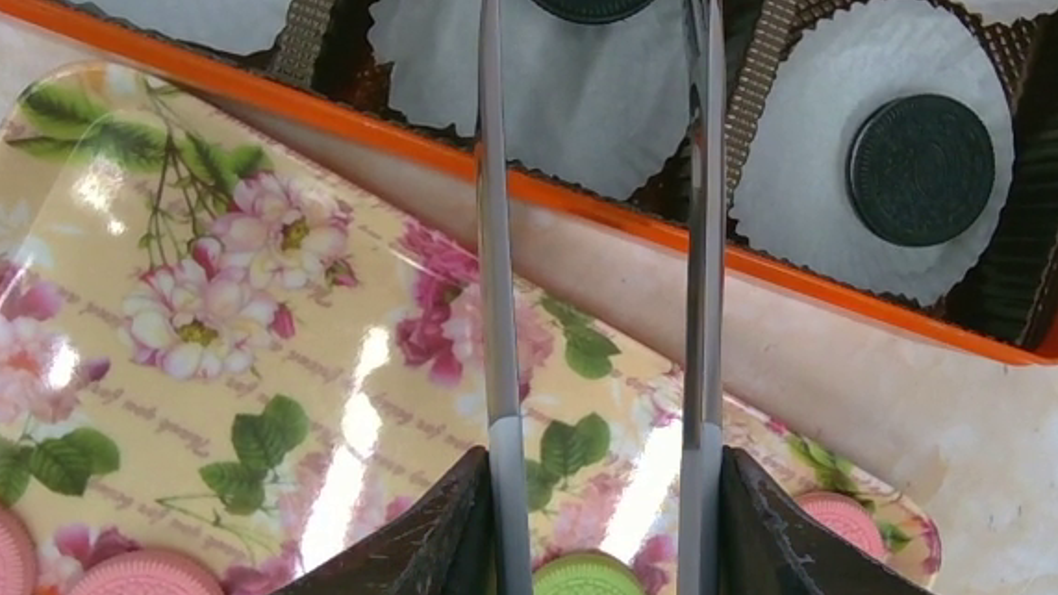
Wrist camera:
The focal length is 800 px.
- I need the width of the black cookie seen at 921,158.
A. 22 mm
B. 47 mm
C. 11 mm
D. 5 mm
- B
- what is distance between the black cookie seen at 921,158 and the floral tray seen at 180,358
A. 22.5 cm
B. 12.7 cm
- A
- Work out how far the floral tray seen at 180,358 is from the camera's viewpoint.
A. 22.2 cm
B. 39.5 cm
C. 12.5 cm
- A
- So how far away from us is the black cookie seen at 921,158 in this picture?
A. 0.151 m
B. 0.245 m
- B
